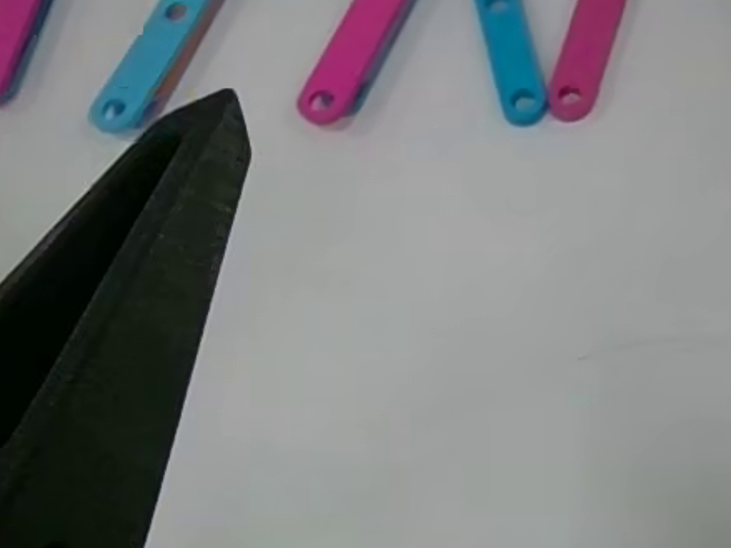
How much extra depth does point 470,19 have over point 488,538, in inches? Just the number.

3.4

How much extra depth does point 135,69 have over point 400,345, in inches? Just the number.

2.6

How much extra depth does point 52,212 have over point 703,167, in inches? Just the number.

2.7

